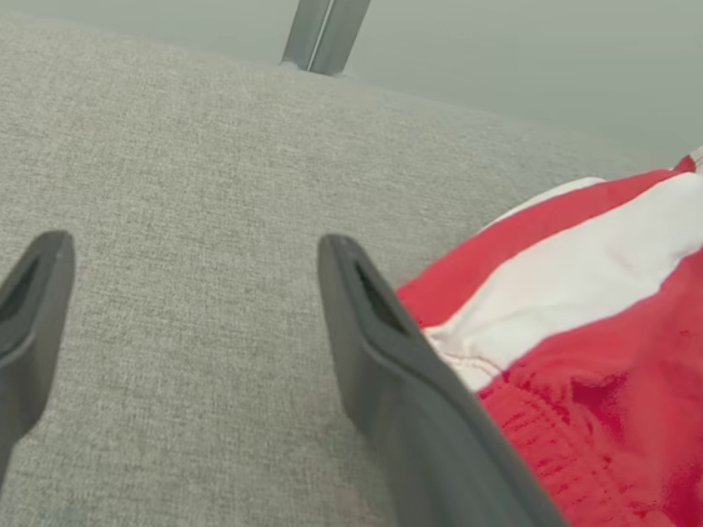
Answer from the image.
Which object has the greater depth, the spot at (457, 453) or the spot at (420, 129)?
That's the spot at (420, 129).

Which object has the greater depth, the spot at (334, 513) or the spot at (93, 3)?
That's the spot at (93, 3).

Which object has the greater depth, the spot at (560, 265) or the spot at (355, 463)?
That's the spot at (560, 265).

I'd like to know the distance between the spot at (334, 513) and the spot at (457, 453).
4.2 inches

Length of the straight line joining the spot at (93, 3) and the spot at (420, 129)?
I'd say 17.7 inches.

If I'm looking through this camera, how far away is the spot at (227, 69)?
That's 13.4 inches.

From the spot at (355, 463), how far is the spot at (227, 69)?
Approximately 9.5 inches.

